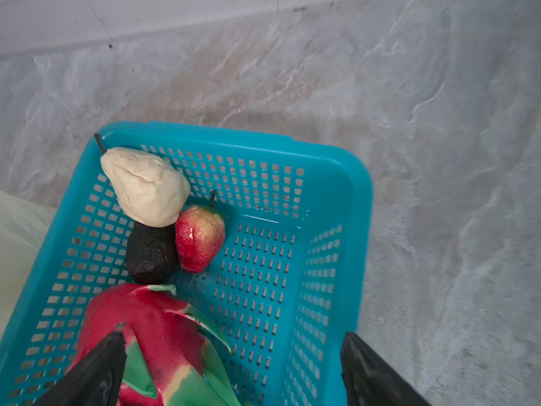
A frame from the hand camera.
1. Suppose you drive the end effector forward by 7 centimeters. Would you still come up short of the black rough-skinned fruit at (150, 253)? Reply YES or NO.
YES
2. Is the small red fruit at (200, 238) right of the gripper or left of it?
left
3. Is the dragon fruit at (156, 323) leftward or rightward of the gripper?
left
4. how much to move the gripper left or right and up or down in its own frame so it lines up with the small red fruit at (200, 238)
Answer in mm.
39 millimeters to the left and 48 millimeters down
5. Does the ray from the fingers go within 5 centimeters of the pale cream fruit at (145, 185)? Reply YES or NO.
NO
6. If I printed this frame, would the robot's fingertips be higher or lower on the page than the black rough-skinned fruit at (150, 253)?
lower
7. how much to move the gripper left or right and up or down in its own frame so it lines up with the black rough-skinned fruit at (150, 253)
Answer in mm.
90 millimeters to the left and 63 millimeters down
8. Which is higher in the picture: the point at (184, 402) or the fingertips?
the fingertips
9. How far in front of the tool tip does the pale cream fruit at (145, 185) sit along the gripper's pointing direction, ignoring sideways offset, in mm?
137 millimeters
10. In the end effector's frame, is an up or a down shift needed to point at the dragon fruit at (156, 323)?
down
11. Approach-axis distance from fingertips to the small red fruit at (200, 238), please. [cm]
13.8 centimeters
